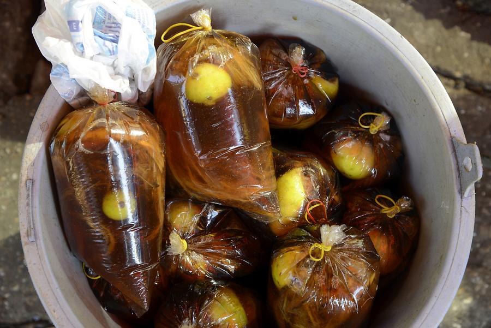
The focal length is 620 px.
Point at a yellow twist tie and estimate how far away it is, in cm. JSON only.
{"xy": [181, 32], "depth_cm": 60.2}
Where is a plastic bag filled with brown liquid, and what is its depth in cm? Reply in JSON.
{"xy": [112, 194], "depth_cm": 55.0}
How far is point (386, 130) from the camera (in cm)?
66.0
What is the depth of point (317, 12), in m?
0.620
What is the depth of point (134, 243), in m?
0.566
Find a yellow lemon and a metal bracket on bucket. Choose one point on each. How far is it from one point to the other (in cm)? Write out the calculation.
Yellow lemon: pixel (291, 194), depth ≈ 61.5 cm
Metal bracket on bucket: pixel (467, 165), depth ≈ 55.5 cm
Gap in the image plane ≈ 15.8 cm
Depth gap = 61.5 − 55.5 = 6.0 cm
Total distance = √(gap in the image plane² + depth gap²) = √(15.8² + 6.0²) = 16.9 cm
